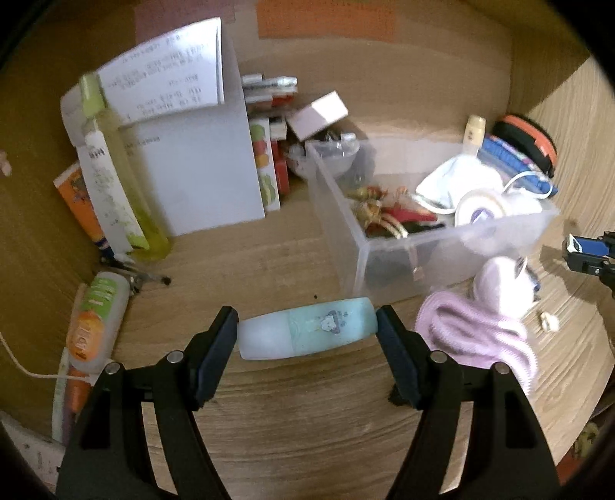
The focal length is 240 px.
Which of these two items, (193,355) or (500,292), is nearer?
(193,355)

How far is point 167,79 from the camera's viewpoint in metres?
0.121

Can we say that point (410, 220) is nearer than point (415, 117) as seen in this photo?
Yes

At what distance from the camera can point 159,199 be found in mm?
225

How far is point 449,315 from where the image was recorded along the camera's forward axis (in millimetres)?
147

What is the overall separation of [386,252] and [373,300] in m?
0.054

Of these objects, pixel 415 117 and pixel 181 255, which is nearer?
pixel 181 255

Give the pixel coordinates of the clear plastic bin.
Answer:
(384, 265)

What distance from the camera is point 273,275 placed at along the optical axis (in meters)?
0.208

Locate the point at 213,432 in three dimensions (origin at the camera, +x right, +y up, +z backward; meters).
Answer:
(-0.061, -0.120, -0.111)

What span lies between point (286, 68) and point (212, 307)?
0.315m

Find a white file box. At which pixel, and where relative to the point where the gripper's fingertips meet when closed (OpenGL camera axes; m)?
(192, 170), offset (-0.118, 0.116, -0.085)

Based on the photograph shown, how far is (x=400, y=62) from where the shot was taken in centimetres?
26.7

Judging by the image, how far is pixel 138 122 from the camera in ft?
0.535

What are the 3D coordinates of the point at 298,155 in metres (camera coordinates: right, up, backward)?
(-0.010, 0.111, -0.266)

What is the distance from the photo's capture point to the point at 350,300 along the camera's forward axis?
0.378 feet

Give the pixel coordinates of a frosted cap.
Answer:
[266, 336]

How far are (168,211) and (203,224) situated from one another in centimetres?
4.6

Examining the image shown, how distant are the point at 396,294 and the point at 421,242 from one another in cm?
5.7

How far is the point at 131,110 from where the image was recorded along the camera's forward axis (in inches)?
5.37
